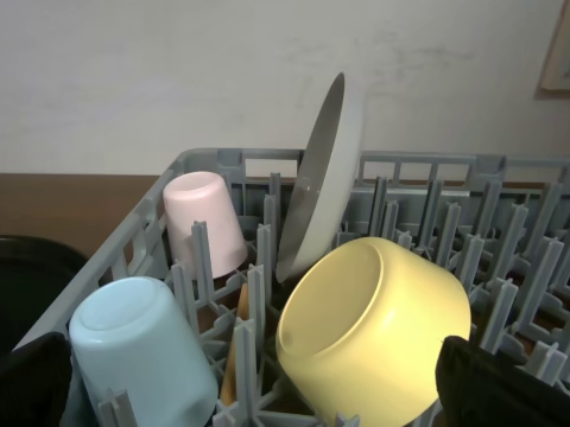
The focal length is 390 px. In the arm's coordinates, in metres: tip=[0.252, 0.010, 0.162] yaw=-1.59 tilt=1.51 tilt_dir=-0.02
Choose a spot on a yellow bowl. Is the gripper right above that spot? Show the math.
Yellow bowl: pixel (374, 326)
Spot straight below the gripper: below the image
Offset right in the image ~ 0.056 m
Offset up in the image ~ 0.069 m
Image right, in the arm's axes = (cos(yaw), sin(yaw)) = (cos(-1.59), sin(-1.59)) = (-0.019, -1.000)
Image up, in the arm's axes = (-sin(yaw), cos(yaw)) = (1.000, -0.019)
Move = offset right * image right + offset up * image up = 0.056 * (-0.019, -1.000) + 0.069 * (1.000, -0.019) = (0.068, -0.057) m
Target = tip + move = (0.252, 0.010) + (0.068, -0.057) = (0.320, -0.047) m
Length of the move = sqrt(0.068**2 + (-0.057)**2) = 0.089 m
Lined up (within 0.02 m)? 0.089 >= 0.02, so no
